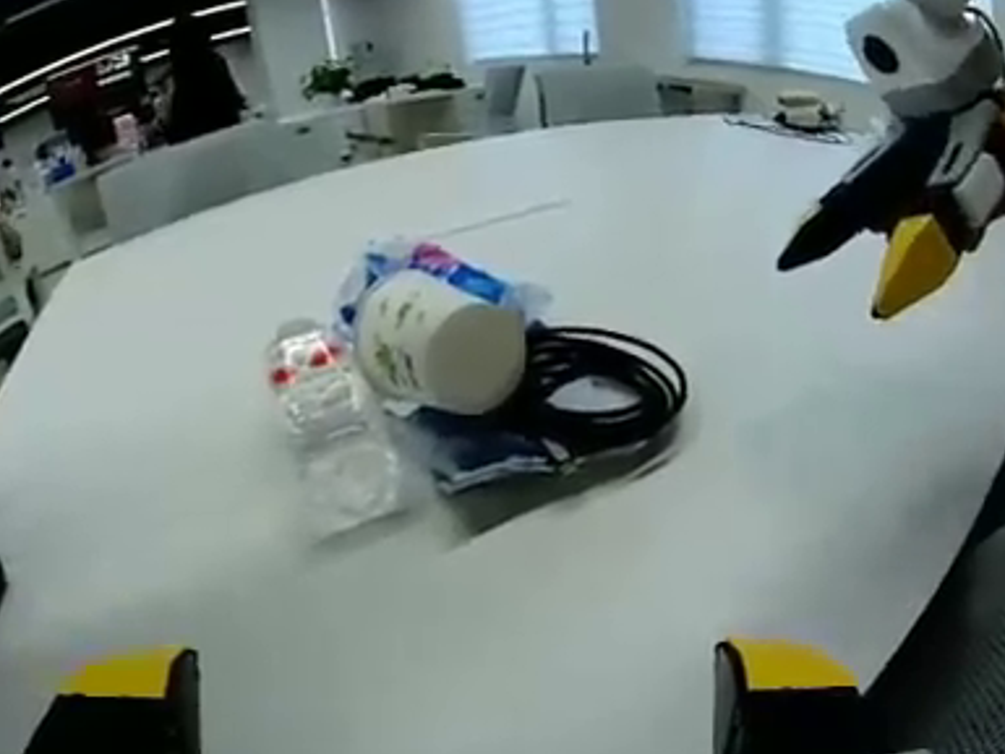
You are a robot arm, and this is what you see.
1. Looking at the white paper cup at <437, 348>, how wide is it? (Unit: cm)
approx. 5.6cm
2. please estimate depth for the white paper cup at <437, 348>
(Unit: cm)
approx. 24.3cm
